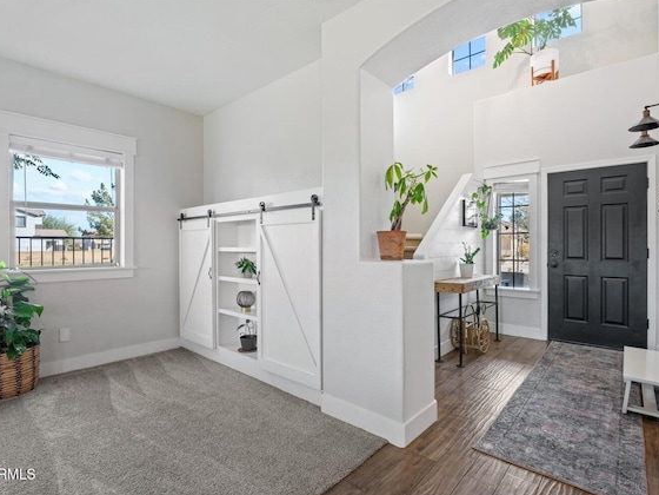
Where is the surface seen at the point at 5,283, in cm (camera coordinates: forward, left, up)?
(319, 289, -32)

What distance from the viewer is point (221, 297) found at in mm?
3844

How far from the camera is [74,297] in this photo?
11.7 ft

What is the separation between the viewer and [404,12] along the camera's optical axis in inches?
85.7

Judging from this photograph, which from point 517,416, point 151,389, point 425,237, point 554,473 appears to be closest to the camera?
point 554,473

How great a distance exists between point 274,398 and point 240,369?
74cm

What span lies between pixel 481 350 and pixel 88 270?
430 centimetres

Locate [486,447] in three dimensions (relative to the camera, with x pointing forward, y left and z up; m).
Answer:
(2.17, -0.94, -1.19)

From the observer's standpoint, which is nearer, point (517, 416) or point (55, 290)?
point (517, 416)

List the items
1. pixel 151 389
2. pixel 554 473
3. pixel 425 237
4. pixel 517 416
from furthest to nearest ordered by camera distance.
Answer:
pixel 425 237 → pixel 151 389 → pixel 517 416 → pixel 554 473

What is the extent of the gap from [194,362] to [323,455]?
85.4 inches

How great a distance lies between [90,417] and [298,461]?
5.31 feet

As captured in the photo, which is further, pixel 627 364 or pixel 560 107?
pixel 560 107

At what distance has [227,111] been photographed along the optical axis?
431 centimetres

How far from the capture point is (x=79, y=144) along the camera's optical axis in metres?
3.61

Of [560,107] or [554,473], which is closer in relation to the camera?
[554,473]

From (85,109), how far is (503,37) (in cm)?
507

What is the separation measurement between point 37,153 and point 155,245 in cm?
140

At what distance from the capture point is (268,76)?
3.63 meters

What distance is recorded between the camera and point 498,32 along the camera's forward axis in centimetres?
481

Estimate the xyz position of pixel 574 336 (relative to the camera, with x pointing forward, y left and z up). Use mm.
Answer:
(4388, -2955, -1070)

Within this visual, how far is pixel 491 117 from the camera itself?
497 cm

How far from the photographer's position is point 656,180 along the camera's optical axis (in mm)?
3849
